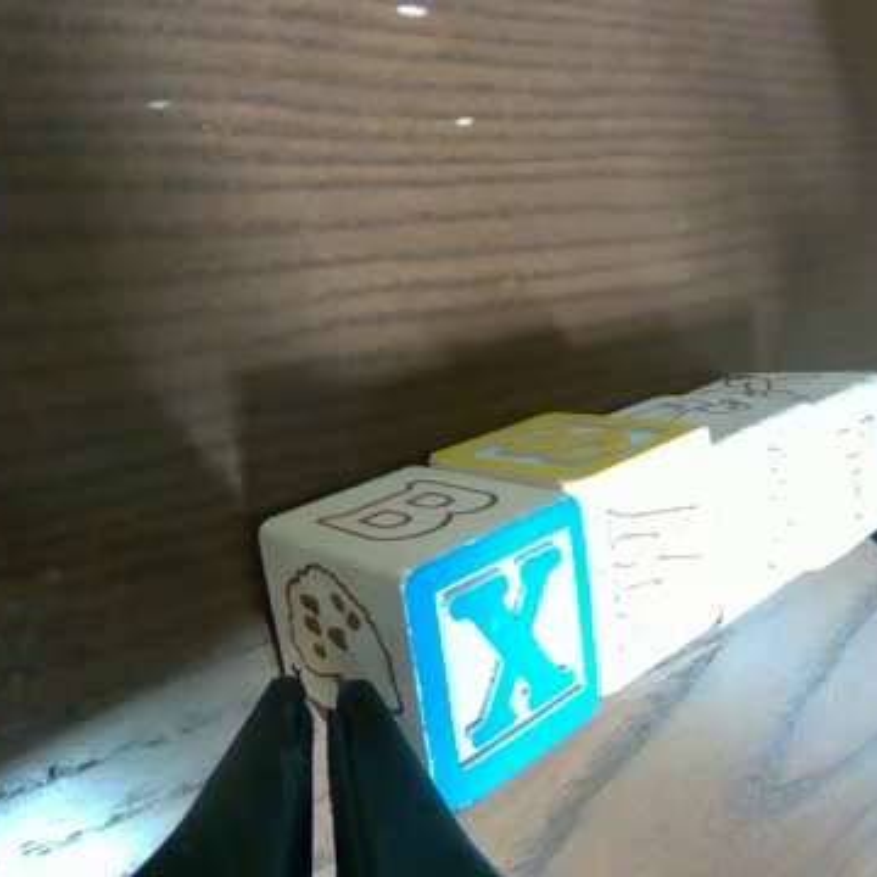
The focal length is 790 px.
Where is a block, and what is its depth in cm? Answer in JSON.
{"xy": [425, 568], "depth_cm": 8.5}
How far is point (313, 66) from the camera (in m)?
0.11
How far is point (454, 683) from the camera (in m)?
0.09
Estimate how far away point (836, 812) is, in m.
0.22
